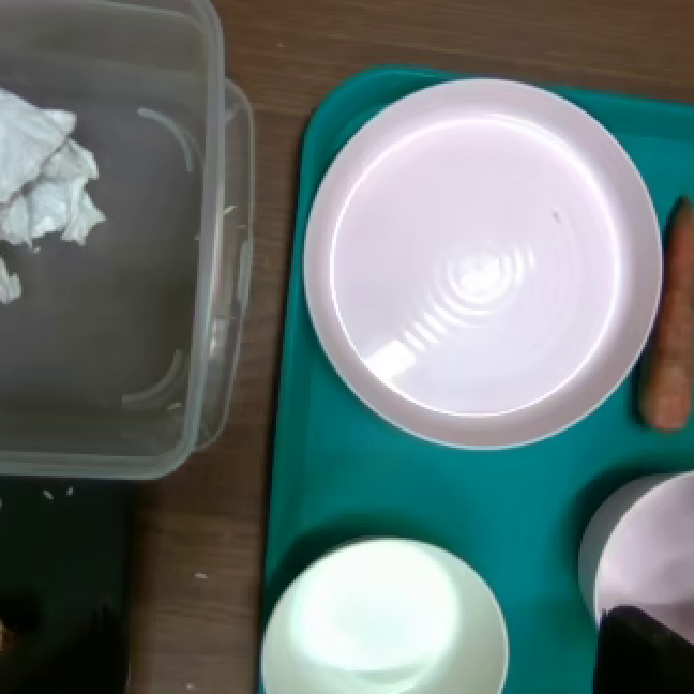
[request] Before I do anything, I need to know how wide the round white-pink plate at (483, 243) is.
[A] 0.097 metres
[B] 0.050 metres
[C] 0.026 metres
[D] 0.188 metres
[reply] D
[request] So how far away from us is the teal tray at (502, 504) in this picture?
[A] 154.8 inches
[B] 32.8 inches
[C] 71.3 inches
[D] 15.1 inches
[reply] D
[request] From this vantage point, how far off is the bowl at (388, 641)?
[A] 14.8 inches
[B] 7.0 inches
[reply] A
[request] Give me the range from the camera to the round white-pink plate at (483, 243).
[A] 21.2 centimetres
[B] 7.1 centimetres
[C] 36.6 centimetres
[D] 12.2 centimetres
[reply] C
